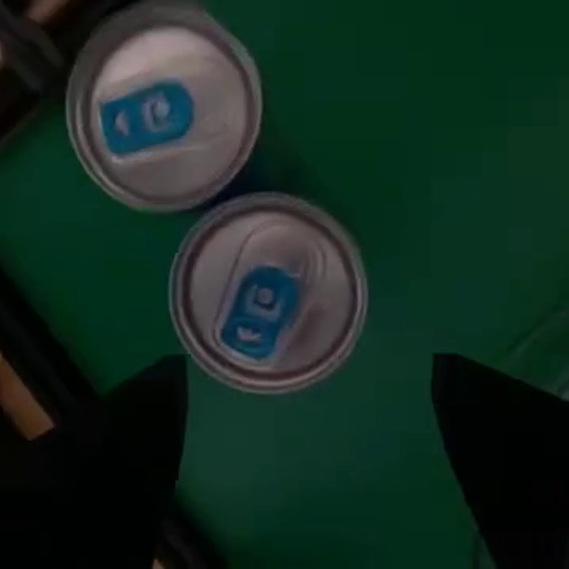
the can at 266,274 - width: 2.0 in
